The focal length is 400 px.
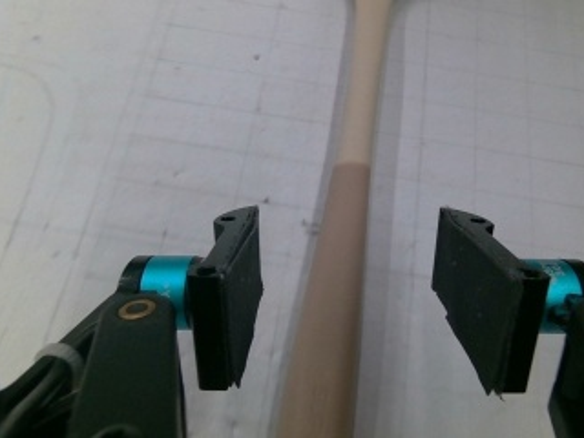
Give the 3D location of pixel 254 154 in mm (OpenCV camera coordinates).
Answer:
(-15, -27, 166)

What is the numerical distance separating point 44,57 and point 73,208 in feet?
0.24

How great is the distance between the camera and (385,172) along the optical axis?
16.4 centimetres

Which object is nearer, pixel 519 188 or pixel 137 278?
pixel 137 278

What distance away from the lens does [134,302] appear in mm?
68

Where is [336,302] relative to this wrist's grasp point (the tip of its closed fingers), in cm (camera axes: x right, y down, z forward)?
(0.0, 2.1, 2.1)

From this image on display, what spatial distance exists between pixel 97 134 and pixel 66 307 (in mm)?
71

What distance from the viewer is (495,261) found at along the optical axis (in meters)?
0.07

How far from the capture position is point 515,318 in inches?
2.68

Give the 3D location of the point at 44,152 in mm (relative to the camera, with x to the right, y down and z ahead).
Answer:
(-101, -27, 166)

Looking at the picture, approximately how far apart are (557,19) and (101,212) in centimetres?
23.1

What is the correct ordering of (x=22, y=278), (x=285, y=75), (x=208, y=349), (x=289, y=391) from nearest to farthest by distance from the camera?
(x=208, y=349), (x=289, y=391), (x=22, y=278), (x=285, y=75)

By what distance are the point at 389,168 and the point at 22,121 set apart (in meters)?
0.15

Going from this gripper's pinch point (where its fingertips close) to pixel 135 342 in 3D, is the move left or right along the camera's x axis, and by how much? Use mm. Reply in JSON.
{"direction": "left", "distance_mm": 37}

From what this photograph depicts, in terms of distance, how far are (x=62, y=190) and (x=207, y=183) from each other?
0.187 feet

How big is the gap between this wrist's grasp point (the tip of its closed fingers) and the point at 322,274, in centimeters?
2.9

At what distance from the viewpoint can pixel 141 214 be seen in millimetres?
158

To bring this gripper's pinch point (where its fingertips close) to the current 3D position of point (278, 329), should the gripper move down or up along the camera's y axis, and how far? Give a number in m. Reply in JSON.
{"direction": "down", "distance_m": 0.033}

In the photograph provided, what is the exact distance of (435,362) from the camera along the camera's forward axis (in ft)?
0.47

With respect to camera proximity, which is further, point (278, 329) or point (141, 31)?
point (141, 31)

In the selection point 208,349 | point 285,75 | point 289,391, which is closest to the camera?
point 208,349

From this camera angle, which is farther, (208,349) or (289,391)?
(289,391)

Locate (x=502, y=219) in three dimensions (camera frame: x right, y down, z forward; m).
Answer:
(0.087, 0.000, 0.159)

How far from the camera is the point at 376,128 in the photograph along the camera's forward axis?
171 mm

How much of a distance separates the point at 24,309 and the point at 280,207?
10.1 centimetres

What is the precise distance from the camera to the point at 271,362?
14.2cm

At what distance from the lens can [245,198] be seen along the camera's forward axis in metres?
0.16
